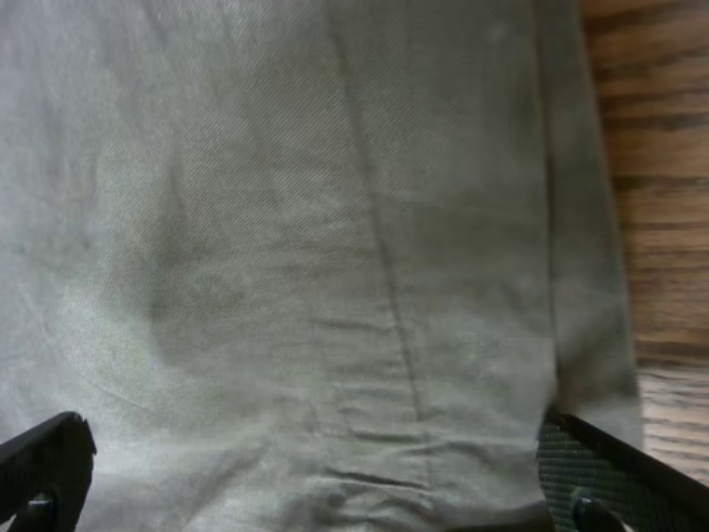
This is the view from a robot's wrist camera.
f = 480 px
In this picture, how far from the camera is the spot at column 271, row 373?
12.3 cm
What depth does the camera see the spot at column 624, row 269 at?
9.4 cm
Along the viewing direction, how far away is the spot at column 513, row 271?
9.9 cm
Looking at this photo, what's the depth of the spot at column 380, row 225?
10.1 cm
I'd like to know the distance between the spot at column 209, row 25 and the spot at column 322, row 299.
6.1 cm
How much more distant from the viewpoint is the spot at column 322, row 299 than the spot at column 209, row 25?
2.1 cm
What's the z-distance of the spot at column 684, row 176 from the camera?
8.4 cm
